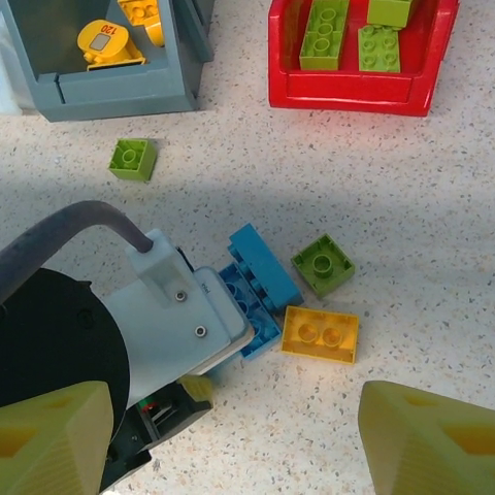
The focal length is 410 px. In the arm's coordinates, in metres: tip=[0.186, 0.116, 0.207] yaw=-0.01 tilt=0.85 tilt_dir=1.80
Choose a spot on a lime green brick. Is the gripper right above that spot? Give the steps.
Lime green brick: pixel (326, 21)
Where the gripper would land: (313, 402)
Offset right in the picture ≈ 0.039 m
Offset up in the picture ≈ 0.304 m
Picture right, in the arm's axes = (cos(yaw), sin(yaw)) = (cos(-0.01), sin(-0.01)) = (1.000, -0.010)
Picture up, in the arm's axes = (-sin(yaw), cos(yaw)) = (0.010, 1.000)
Move = offset right × picture right + offset up × picture up = 0.039 × (1.000, -0.010) + 0.304 × (0.010, 1.000) = (0.042, 0.304) m
Goal = tip + move = (0.186, 0.116) + (0.042, 0.304) = (0.228, 0.420) m
Length of the move = √(0.042² + 0.304²) = 0.307 m
Lined up (within 0.02 m)? 0.307 ≥ 0.02, so no
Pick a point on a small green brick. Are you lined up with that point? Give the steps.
Small green brick: pixel (322, 263)
Where the gripper would land: (313, 402)
Offset right in the picture ≈ 0.015 m
Offset up in the picture ≈ 0.092 m
Picture right, in the arm's axes = (cos(yaw), sin(yaw)) = (cos(-0.01), sin(-0.01)) = (1.000, -0.010)
Picture up, in the arm's axes = (-sin(yaw), cos(yaw)) = (0.010, 1.000)
Move = offset right × picture right + offset up × picture up = 0.015 × (1.000, -0.010) + 0.092 × (0.010, 1.000) = (0.016, 0.092) m
Goal = tip + move = (0.186, 0.116) + (0.016, 0.092) = (0.202, 0.208) m
Length of the move = √(0.016² + 0.092²) = 0.093 m
Lined up (within 0.02 m)? 0.093 ≥ 0.02, so no
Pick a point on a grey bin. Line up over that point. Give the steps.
Grey bin: pixel (44, 26)
Where the gripper would land: (313, 402)
Offset right in the picture ≈ -0.207 m
Offset up in the picture ≈ 0.324 m
Picture right, in the arm's axes = (cos(yaw), sin(yaw)) = (cos(-0.01), sin(-0.01)) = (1.000, -0.010)
Picture up, in the arm's axes = (-sin(yaw), cos(yaw)) = (0.010, 1.000)
Move = offset right × picture right + offset up × picture up = -0.207 × (1.000, -0.010) + 0.324 × (0.010, 1.000) = (-0.204, 0.326) m
Goal = tip + move = (0.186, 0.116) + (-0.204, 0.326) = (-0.018, 0.442) m
Length of the move = √((-0.204)² + 0.326²) = 0.385 m
Lined up already (within 0.02 m)? 0.385 ≥ 0.02, so no
